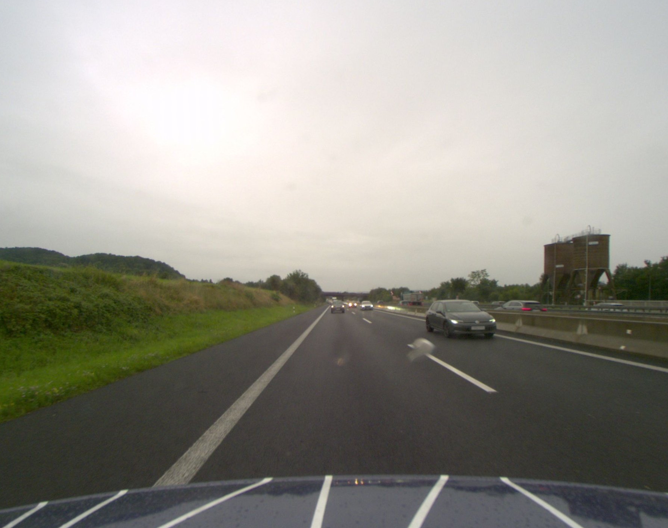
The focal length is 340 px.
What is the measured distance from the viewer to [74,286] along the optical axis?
1438cm

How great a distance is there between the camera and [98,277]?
16455 millimetres

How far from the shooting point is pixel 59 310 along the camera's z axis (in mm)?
11290

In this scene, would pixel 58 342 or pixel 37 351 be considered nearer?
pixel 37 351

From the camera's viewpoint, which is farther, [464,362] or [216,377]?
[464,362]

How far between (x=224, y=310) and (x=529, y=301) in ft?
238

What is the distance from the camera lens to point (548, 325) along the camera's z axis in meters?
11.9

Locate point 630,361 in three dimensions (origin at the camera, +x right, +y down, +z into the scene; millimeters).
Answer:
(7100, 2342, 8073)

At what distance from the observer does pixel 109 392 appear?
6.58 meters

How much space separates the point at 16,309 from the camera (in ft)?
32.3

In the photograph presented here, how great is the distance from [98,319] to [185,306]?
8479 mm

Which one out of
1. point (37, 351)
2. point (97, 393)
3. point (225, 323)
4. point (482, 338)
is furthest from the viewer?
point (225, 323)

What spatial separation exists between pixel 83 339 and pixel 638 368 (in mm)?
15708

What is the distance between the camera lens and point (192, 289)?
26394 mm

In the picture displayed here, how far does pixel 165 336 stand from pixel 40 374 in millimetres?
6996

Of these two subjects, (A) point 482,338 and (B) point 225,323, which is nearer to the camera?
(A) point 482,338

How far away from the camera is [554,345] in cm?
1103

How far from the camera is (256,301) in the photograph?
39.7 meters

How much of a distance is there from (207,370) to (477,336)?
1077 centimetres

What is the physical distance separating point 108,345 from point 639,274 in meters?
105

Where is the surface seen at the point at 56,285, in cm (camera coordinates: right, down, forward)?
(-1101, 86, 1340)

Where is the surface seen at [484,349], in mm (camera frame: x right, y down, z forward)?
(4715, 2699, 10549)

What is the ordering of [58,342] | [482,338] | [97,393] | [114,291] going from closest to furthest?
[97,393], [58,342], [482,338], [114,291]
